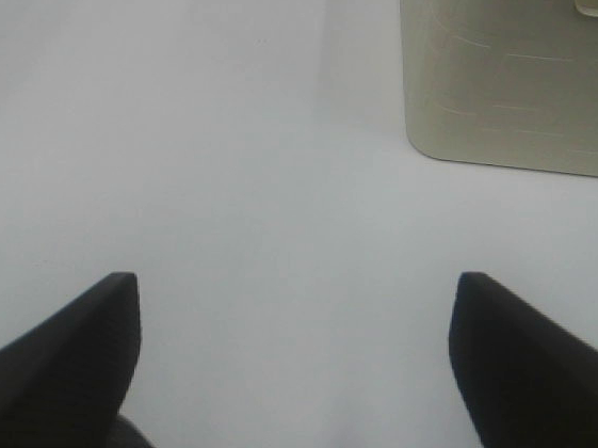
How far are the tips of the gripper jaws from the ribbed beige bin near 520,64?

12.7 in

